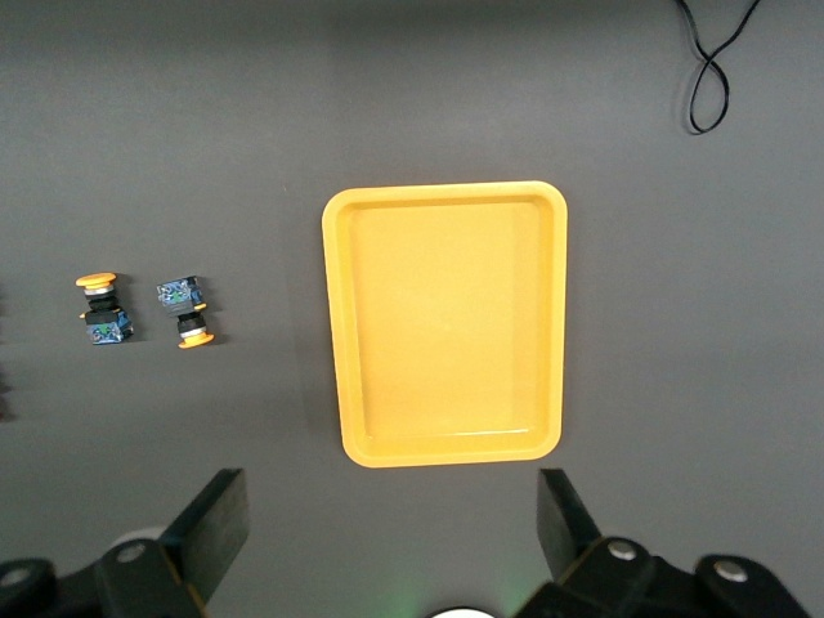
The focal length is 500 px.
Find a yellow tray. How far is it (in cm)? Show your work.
Pixel: (447, 273)
Edge pixels: (443, 186), (455, 463)
Apparent span = √((455 − 443)² + (463 − 186)²) = 277 px
True span ≈ 33.3 cm
Depth = focal length × true span ÷ apparent span = 500 × 33.3 ÷ 277 = 60.1 cm
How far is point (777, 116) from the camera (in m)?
0.545
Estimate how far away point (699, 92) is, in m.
0.538
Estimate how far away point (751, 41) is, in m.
0.526
